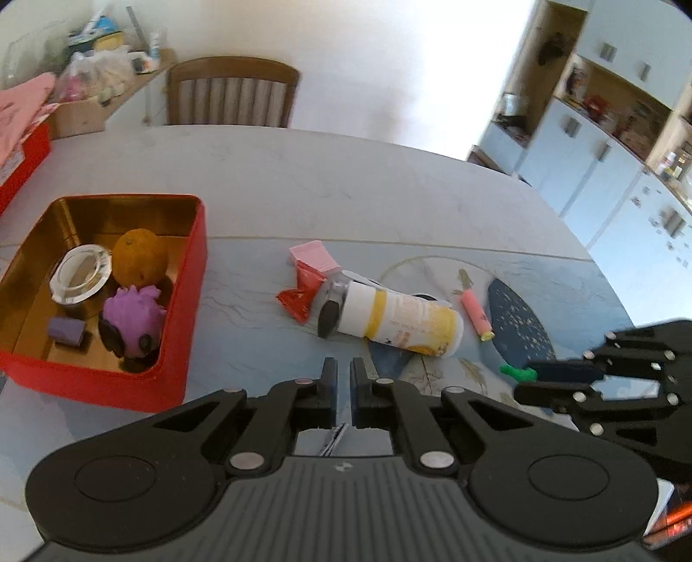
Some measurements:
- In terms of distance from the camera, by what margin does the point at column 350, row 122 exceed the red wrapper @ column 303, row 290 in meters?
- It's 0.875 m farther away.
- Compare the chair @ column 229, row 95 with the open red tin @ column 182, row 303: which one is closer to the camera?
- the open red tin
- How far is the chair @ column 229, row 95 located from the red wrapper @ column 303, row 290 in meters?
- The distance is about 0.992 m.
